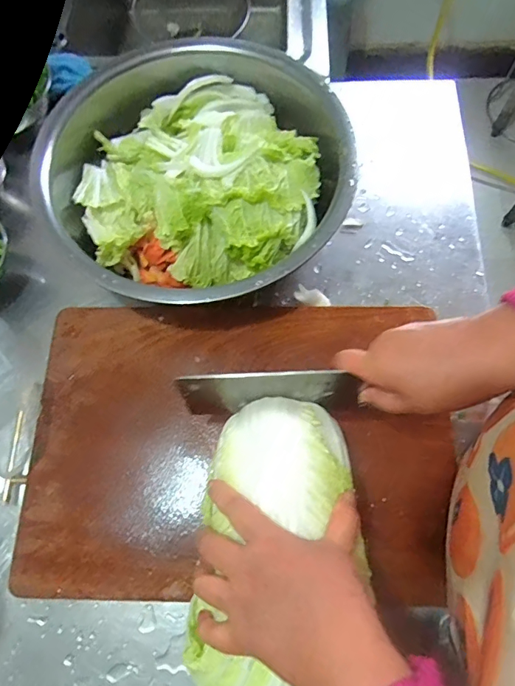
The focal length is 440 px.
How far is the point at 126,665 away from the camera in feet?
1.491

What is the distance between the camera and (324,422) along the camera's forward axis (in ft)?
1.310

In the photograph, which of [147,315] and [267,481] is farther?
[147,315]

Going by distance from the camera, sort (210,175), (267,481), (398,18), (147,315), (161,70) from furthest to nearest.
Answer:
(398,18), (161,70), (147,315), (210,175), (267,481)

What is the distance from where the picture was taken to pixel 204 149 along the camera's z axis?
20.52 inches

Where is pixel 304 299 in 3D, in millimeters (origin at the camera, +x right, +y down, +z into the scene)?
(62, -58, 581)

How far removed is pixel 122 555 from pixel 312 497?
0.235m

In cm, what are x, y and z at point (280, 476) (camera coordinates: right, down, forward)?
(1.9, 11.0, 36.5)

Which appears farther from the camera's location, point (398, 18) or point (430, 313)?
point (398, 18)

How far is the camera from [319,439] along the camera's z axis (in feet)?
1.242

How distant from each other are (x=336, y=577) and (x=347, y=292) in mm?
375

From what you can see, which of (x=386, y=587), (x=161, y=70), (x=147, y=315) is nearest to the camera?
(x=386, y=587)

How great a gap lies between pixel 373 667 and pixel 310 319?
358 mm

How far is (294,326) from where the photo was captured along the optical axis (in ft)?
1.763

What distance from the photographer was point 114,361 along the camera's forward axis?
523 millimetres

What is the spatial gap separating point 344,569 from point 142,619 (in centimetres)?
27.5

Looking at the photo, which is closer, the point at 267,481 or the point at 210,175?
the point at 267,481

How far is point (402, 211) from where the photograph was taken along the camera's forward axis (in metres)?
0.619

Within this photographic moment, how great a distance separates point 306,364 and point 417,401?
7.85 inches

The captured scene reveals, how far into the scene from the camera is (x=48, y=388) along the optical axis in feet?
1.710

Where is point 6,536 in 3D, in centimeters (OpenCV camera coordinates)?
(-27.2, 21.0, 47.8)

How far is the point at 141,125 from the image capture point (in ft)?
1.881

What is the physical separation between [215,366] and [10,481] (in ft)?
0.854
